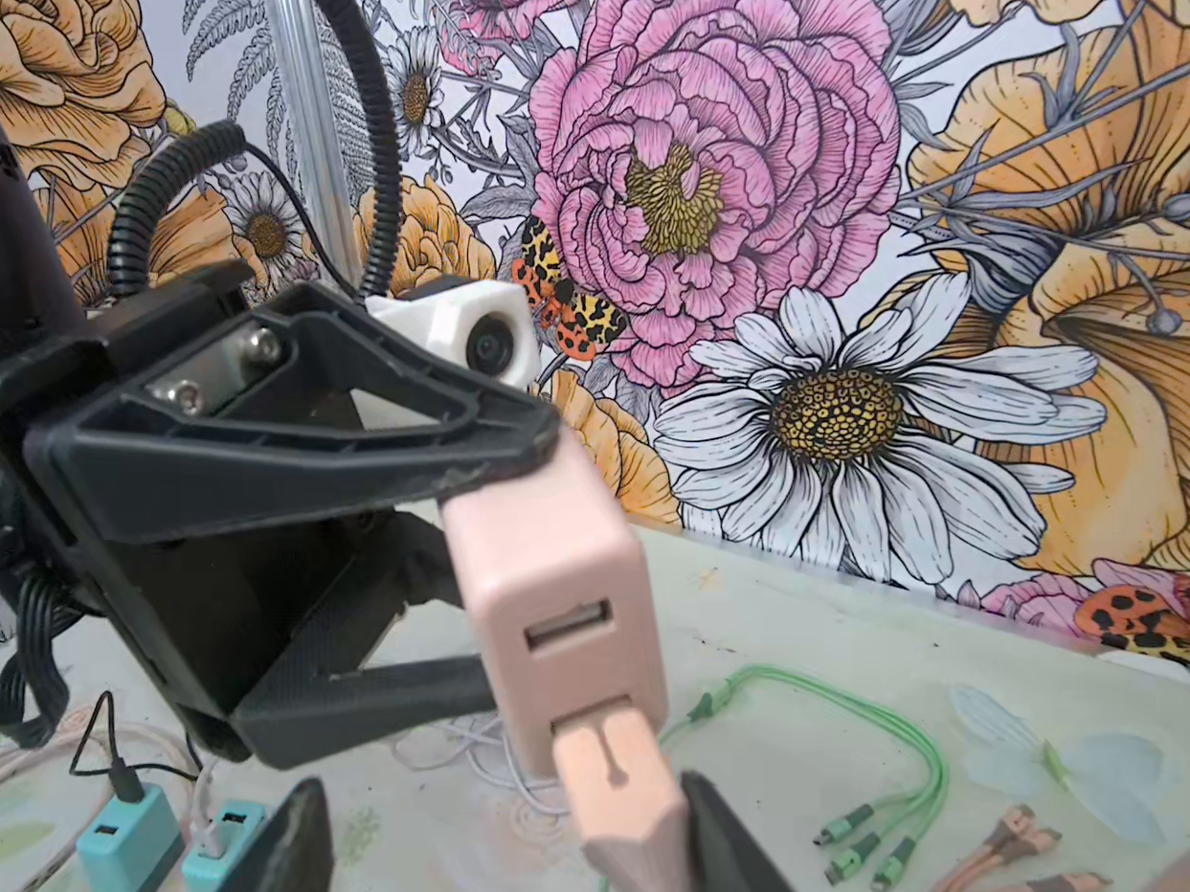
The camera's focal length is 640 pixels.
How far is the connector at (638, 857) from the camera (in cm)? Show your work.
Real span ≈ 1.2 cm
Opposite edges: (601, 873), (690, 835)
Apparent span = √((690 - 601)² + (873 - 835)²) = 97 px
Distance from the camera = focal length · real span / apparent span = 640 · 1.2 / 97 = 7.9 cm
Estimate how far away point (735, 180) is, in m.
0.555
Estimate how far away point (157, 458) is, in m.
0.108
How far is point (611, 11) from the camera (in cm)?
58.1
